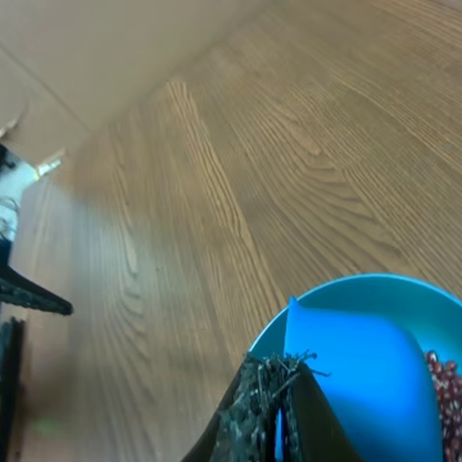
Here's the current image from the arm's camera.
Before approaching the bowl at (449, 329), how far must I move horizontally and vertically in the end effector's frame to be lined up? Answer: 99mm to the right; 89mm down
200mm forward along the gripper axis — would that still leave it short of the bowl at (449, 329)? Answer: No
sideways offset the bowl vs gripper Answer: 99mm to the right
